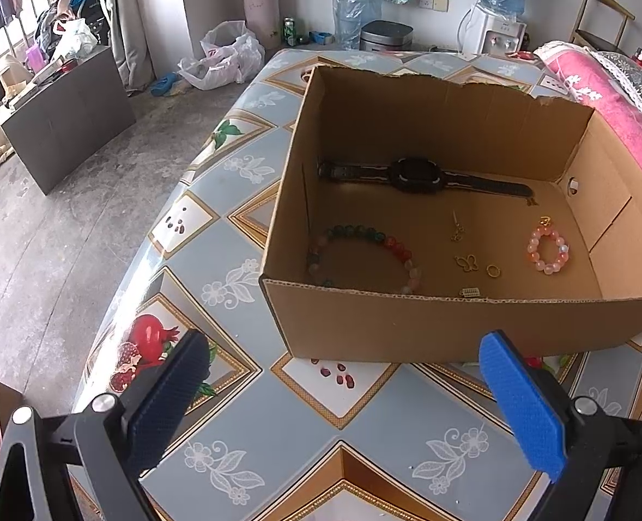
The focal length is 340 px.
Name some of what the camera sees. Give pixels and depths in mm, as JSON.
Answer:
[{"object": "box", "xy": [477, 329], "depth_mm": 156}]

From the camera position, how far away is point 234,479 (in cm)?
18.2

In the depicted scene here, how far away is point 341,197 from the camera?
306mm

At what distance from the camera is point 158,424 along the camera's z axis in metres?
0.069

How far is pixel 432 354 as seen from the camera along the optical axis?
0.645 feet

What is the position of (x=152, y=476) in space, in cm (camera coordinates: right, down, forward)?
(-12.2, 15.4, 18.0)

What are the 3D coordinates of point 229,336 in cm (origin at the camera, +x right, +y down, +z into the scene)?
(-6.8, 5.7, 24.0)

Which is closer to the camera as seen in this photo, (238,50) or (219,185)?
(219,185)

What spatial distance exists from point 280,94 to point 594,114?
15.70 inches

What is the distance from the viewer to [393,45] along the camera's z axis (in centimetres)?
137.5

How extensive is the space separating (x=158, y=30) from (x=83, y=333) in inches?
54.20

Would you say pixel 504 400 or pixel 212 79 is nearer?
pixel 504 400

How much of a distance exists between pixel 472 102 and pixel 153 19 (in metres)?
1.625

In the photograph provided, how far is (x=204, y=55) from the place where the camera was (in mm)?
1332

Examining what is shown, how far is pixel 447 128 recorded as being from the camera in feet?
0.929

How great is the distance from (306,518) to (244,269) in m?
0.195

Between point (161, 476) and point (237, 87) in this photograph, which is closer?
point (161, 476)

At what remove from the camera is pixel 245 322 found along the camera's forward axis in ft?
0.806
